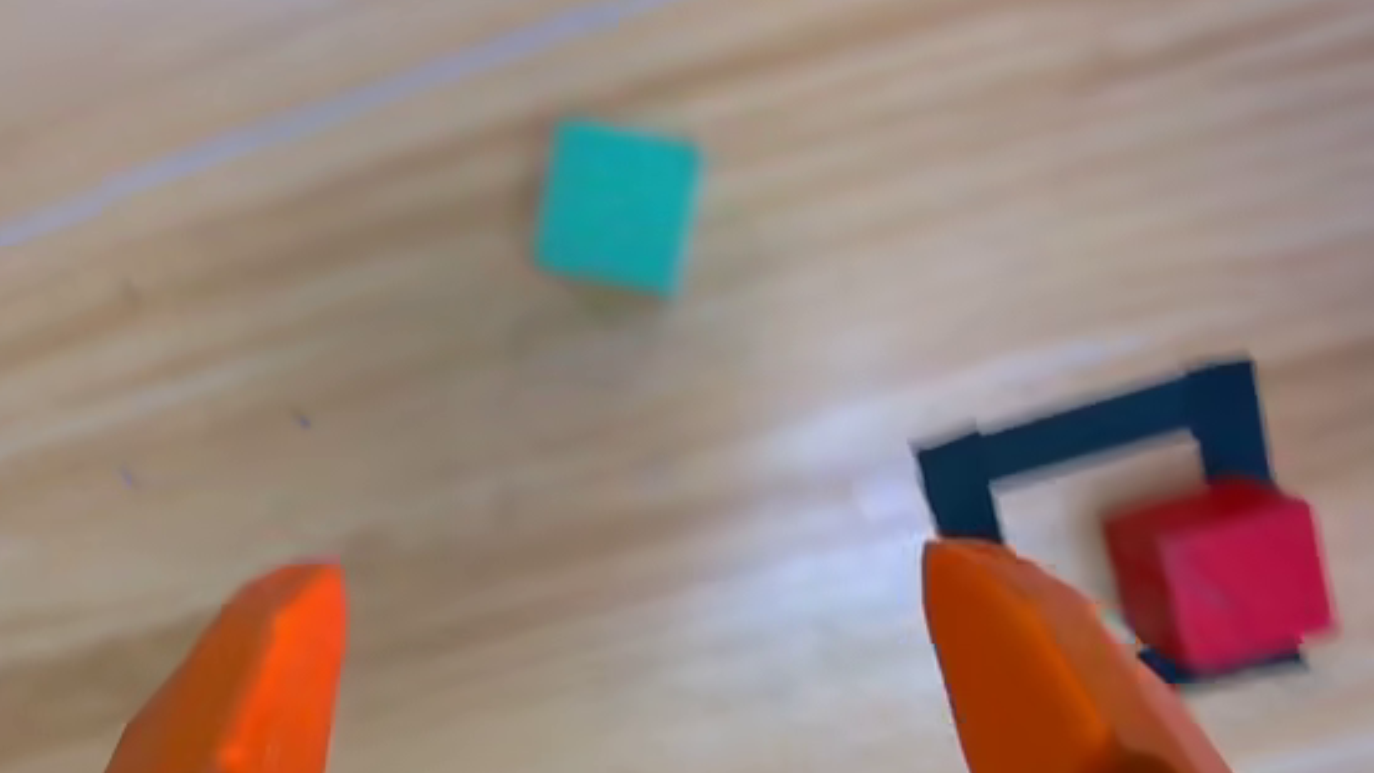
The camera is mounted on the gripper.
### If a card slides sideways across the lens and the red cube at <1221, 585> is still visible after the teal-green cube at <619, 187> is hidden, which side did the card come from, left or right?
left

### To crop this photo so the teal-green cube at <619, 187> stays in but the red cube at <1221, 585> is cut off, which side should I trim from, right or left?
right

